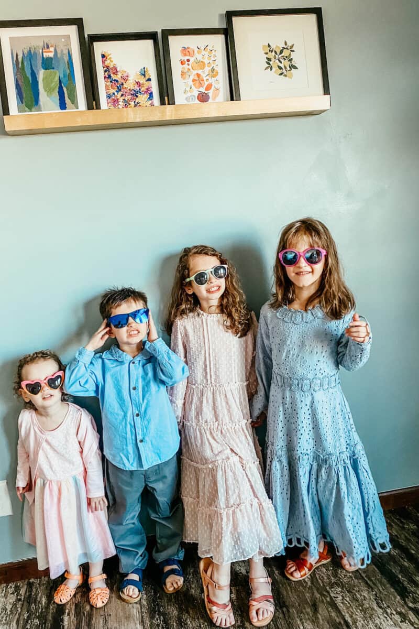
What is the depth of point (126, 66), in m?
1.628
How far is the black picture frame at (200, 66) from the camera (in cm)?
164.8
